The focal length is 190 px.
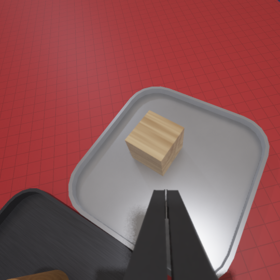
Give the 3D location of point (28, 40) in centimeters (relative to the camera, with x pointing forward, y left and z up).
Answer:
(36.7, 19.9, 18.0)

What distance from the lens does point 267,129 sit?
21.4cm

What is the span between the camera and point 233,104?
0.238m

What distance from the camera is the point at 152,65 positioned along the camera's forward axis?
293mm

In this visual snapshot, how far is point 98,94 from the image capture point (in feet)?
0.914

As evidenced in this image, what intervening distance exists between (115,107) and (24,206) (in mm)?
152

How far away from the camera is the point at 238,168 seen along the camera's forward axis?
194 mm

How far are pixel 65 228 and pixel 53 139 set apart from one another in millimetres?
110

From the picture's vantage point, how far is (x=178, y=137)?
0.180 metres

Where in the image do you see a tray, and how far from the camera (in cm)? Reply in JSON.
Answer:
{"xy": [197, 171], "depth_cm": 20.0}

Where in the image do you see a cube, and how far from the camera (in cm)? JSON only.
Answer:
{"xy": [155, 142], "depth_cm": 17.8}

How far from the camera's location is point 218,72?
0.876 ft

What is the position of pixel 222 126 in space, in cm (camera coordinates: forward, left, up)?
(22.1, -9.8, 1.6)

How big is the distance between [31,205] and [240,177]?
21.8 centimetres

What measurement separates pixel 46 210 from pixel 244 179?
0.669 ft

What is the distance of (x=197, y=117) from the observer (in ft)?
0.763
